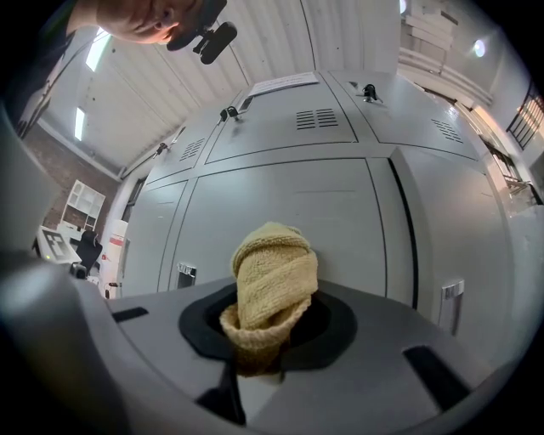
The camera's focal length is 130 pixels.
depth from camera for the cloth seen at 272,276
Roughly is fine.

7 centimetres

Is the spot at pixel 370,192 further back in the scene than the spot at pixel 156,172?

no

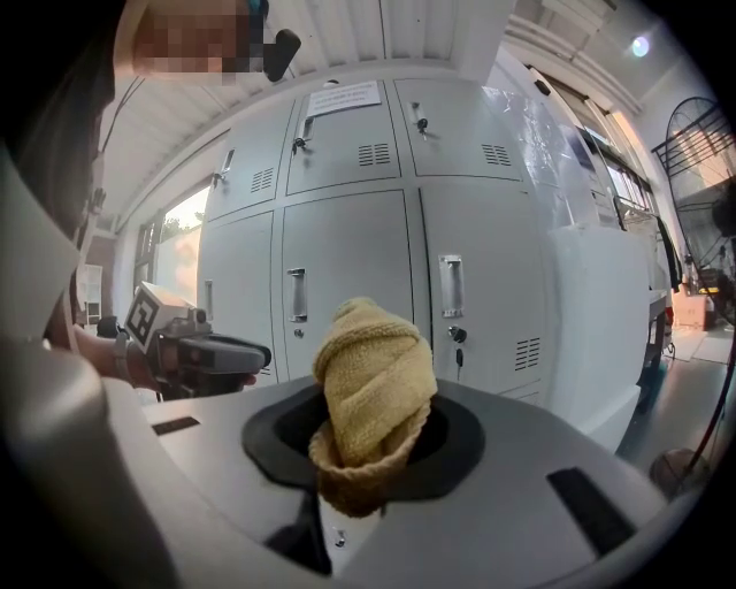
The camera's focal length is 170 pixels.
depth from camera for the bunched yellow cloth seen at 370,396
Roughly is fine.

6 centimetres

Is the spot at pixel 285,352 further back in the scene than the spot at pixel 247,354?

yes

